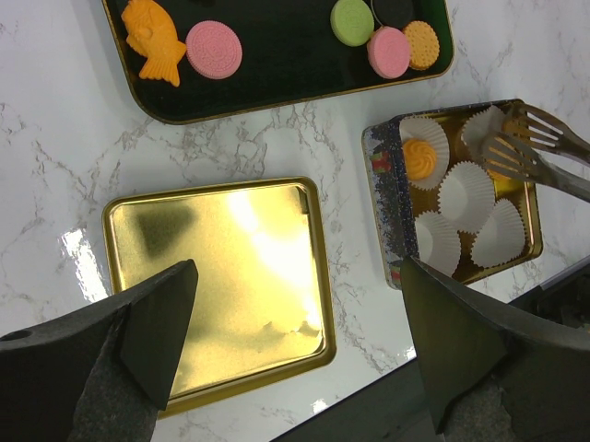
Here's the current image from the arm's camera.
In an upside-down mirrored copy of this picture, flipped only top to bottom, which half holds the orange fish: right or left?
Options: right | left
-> left
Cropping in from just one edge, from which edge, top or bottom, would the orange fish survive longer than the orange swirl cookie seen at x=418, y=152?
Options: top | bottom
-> bottom
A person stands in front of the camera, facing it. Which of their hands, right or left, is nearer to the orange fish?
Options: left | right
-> right
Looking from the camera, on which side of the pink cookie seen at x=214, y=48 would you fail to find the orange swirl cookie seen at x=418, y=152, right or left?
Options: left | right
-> left
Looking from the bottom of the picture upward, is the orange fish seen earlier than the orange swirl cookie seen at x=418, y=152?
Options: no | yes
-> no
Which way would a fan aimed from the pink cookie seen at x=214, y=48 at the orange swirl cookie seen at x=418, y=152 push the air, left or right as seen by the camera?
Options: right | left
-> right
